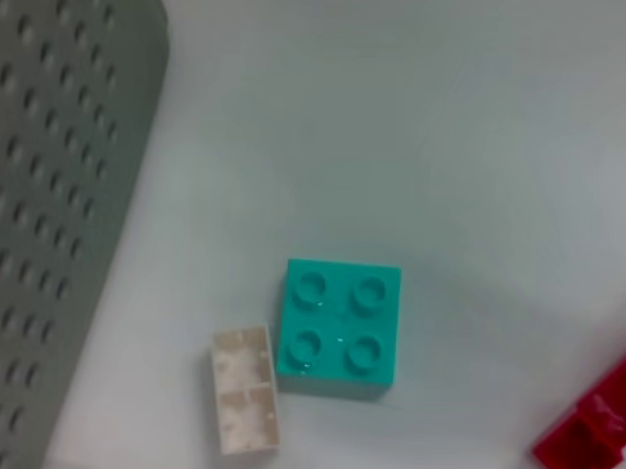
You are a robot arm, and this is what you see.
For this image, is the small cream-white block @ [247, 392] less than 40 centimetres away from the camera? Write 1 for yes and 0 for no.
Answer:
1
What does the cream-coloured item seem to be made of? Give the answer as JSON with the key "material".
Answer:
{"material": "plastic"}
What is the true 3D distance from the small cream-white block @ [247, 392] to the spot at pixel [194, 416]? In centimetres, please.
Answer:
1.9
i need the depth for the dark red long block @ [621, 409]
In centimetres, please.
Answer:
19.8
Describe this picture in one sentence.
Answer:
A turquoise four-stud toy block and a cream block lie close together on a pale surface, with part of a red object at the lower right and a grey piece covered in small holes along the left edge.
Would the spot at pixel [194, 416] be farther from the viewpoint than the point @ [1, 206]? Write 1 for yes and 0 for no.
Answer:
1
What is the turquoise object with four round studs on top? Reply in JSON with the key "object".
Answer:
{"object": "toy building block"}
